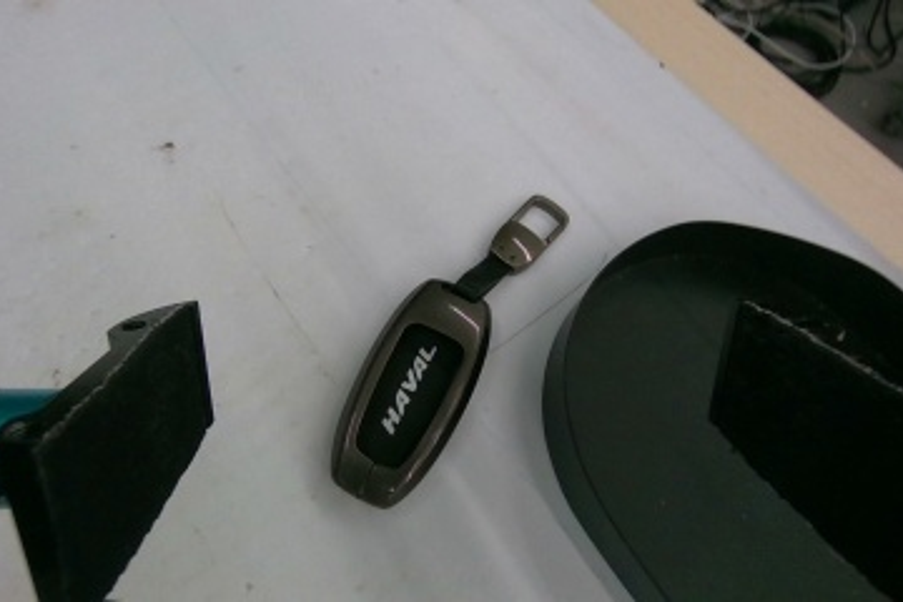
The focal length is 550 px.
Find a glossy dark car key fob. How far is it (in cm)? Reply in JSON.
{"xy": [417, 377], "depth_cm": 20.4}
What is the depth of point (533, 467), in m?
0.205
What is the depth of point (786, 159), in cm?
27.7
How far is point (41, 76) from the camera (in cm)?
27.1
